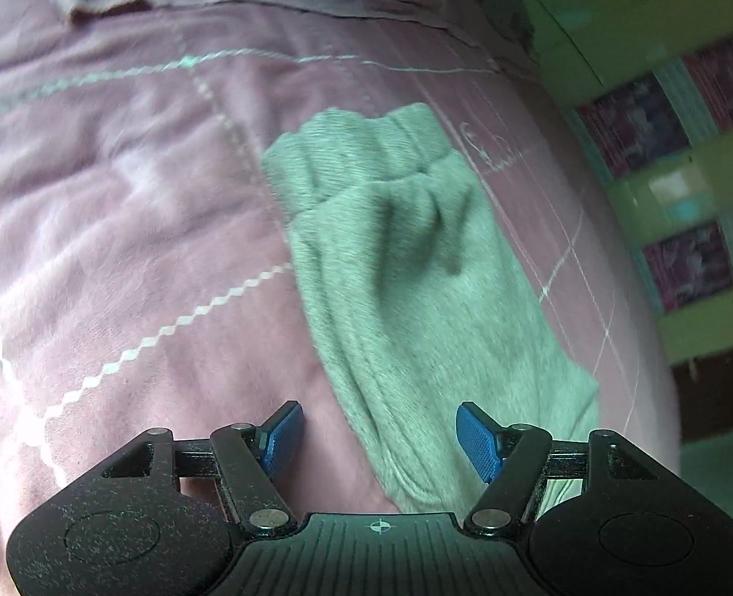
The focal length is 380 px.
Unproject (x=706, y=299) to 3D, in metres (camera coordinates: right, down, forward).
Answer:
(1.879, -0.020, 1.477)

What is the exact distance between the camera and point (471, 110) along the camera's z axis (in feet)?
1.309

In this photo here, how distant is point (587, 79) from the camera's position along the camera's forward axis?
1.373 meters

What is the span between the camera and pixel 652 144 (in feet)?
4.394

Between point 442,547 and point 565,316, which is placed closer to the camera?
point 442,547

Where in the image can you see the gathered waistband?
(360,154)

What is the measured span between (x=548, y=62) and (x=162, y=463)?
2029 mm

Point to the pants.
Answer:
(431, 292)

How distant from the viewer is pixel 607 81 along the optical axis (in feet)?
4.340

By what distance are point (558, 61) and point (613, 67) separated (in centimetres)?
28.1

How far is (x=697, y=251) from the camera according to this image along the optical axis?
4.641 ft

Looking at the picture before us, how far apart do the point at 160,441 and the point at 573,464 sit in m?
0.108

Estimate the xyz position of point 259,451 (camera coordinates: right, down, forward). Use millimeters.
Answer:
(-30, 41, 95)

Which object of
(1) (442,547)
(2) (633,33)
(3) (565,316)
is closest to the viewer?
(1) (442,547)

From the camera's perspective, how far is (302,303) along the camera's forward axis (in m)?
0.169

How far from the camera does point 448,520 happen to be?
0.059 metres

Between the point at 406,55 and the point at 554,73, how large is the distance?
1.645 metres

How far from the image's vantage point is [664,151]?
4.306 ft

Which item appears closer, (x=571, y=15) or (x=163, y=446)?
(x=163, y=446)
